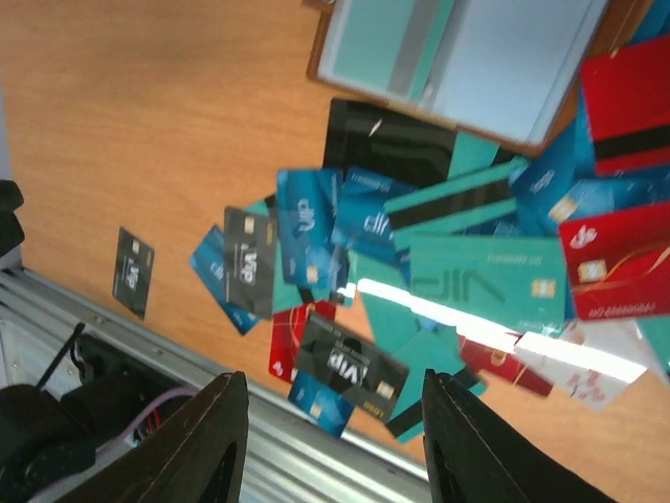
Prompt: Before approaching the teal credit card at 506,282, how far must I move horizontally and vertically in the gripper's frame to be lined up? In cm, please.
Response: It's 9.4 cm to the right and 4.4 cm down.

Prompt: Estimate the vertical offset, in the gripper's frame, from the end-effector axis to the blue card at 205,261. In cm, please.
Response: In the gripper's frame, the vertical correction needed to align with the blue card at 205,261 is 9.3 cm down.

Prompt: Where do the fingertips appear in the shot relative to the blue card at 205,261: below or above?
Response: In the shot, the fingertips are below the blue card at 205,261.

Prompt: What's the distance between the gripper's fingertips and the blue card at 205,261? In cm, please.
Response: The gap is 28.3 cm.

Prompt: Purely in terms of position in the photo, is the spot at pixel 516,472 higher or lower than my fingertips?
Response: The spot at pixel 516,472 is lower in the photo.

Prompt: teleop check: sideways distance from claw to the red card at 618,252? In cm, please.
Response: Just about 13.6 cm to the right.

